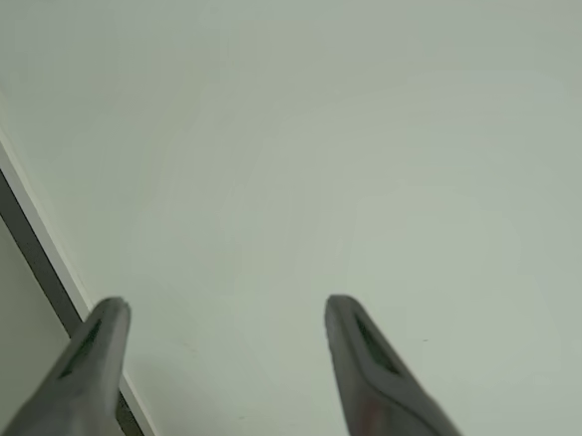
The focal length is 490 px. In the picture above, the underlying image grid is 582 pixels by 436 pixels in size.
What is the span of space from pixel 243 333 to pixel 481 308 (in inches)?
14.55

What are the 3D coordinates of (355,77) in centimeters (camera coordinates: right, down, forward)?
(7.3, -16.6, 61.6)

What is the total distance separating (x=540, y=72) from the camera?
0.616 metres

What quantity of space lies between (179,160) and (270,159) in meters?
0.123

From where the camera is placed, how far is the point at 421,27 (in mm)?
592

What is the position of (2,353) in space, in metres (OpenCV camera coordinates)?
(-0.424, 0.198, 0.641)

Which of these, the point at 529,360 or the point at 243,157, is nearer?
the point at 243,157

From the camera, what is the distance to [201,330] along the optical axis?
0.799m

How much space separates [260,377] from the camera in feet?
2.764

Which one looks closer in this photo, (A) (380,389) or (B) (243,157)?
(A) (380,389)

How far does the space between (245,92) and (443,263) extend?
37.1cm

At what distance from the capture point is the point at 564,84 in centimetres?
62.3

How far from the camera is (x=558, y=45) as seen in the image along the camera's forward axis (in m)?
0.603

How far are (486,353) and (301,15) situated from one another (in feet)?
1.920

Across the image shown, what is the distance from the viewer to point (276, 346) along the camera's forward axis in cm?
80.9

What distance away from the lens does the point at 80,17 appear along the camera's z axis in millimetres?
577
